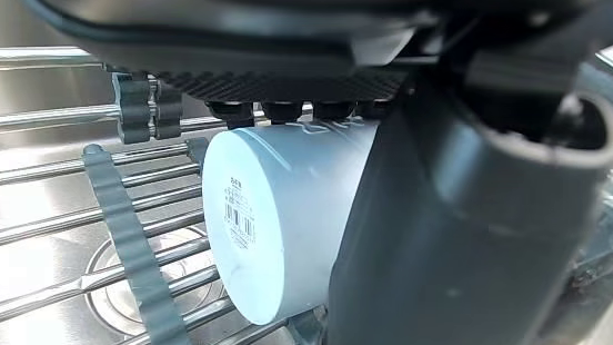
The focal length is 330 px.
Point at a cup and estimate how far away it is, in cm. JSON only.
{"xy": [275, 229], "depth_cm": 8.2}
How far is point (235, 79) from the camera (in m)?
0.066
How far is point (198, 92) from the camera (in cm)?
7.4
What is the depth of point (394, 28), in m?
0.048
